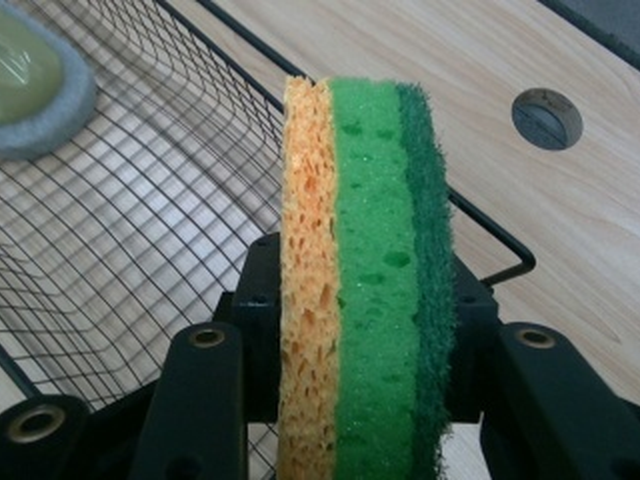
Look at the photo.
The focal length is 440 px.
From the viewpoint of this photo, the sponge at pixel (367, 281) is 6.6 cm away.
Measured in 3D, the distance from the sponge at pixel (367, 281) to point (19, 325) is 23.4 cm.
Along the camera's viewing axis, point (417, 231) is 6.8 cm out.
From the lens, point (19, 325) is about 22.5 cm away.
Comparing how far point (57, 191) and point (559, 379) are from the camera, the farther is point (57, 191).
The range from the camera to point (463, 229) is 26.7 cm.
